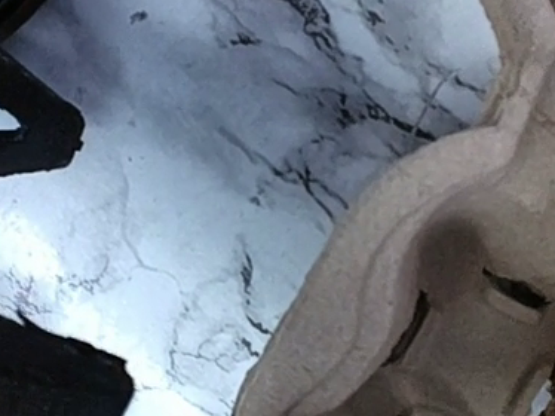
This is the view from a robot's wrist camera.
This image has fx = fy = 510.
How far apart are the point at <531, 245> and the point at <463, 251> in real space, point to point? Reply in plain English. Going straight from the point at <531, 245> to the point at <463, 251> covers 1.8 centimeters.
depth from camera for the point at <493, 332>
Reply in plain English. Relative to the camera, the point at <493, 332> sits at a depth of 12.7 centimeters.
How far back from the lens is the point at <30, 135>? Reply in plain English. In camera coordinates, the point at <30, 135> has a depth of 11.1 centimeters.
